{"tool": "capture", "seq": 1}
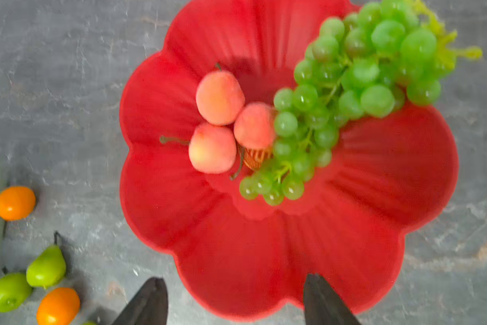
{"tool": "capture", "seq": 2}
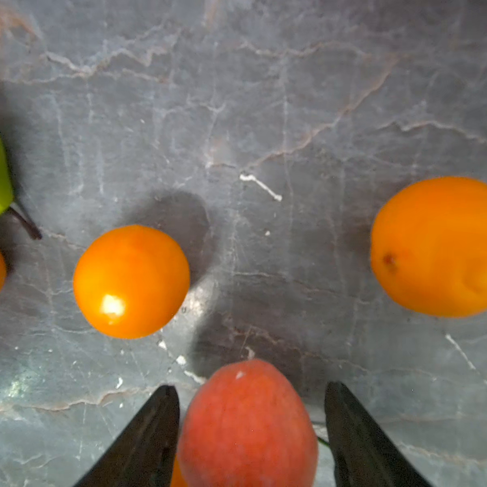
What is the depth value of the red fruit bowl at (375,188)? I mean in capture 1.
Roughly 20.9 cm.

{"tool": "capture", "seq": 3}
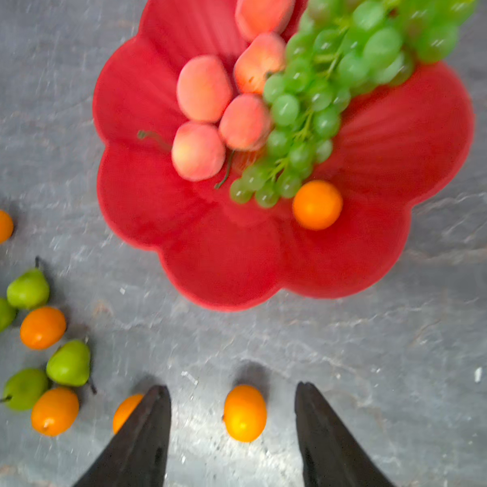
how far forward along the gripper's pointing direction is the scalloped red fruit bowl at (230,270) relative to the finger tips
Roughly 10.3 cm.

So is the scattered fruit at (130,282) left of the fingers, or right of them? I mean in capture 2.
Left.

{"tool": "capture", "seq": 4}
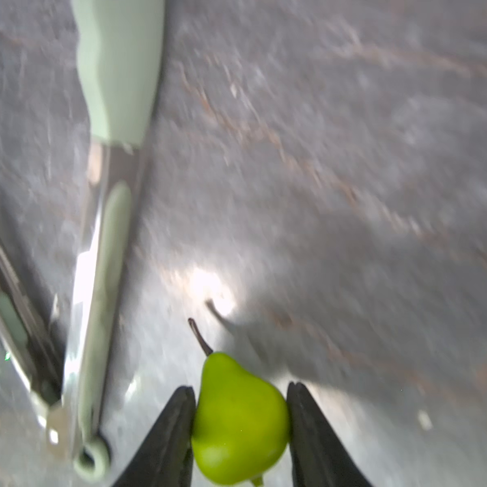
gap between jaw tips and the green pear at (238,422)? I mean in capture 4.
Roughly 2.0 cm.

